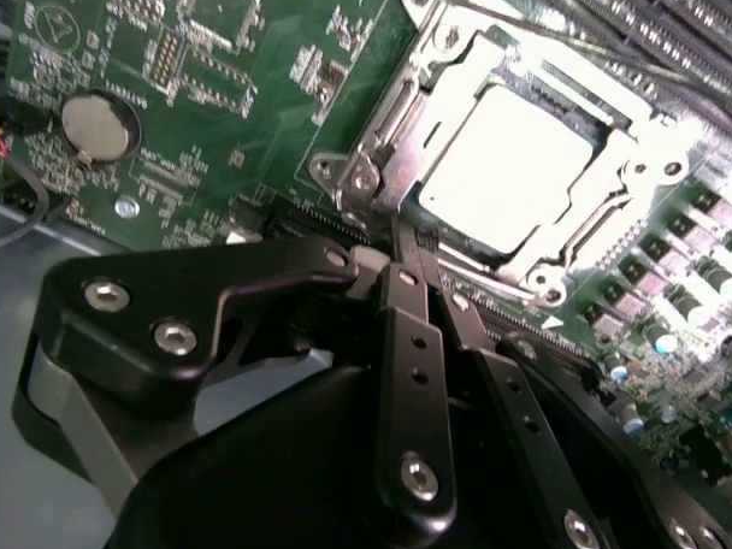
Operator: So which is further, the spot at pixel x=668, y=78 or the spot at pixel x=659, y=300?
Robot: The spot at pixel x=659, y=300
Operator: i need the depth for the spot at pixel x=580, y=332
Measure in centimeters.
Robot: 18.1 centimeters
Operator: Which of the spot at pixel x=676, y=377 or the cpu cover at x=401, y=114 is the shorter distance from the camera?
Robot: The cpu cover at x=401, y=114
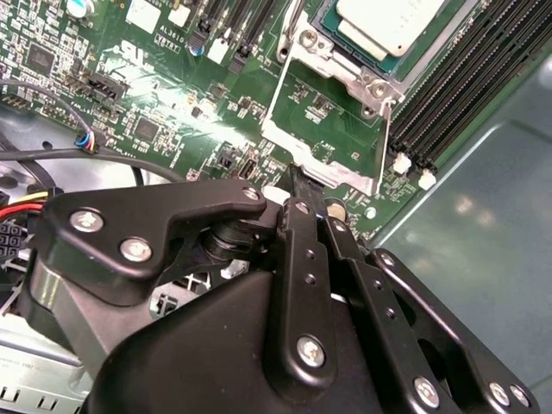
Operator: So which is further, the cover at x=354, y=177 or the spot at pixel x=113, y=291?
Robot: The cover at x=354, y=177
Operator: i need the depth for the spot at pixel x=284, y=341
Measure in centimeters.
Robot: 6.3 centimeters
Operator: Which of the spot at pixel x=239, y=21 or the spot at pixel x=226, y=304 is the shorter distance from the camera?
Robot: The spot at pixel x=226, y=304
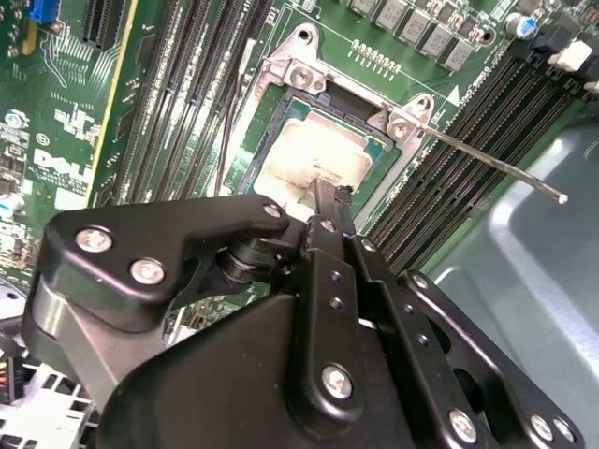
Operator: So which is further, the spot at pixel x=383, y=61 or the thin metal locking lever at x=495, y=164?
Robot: The spot at pixel x=383, y=61
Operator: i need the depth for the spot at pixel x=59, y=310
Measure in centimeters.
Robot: 6.6 centimeters
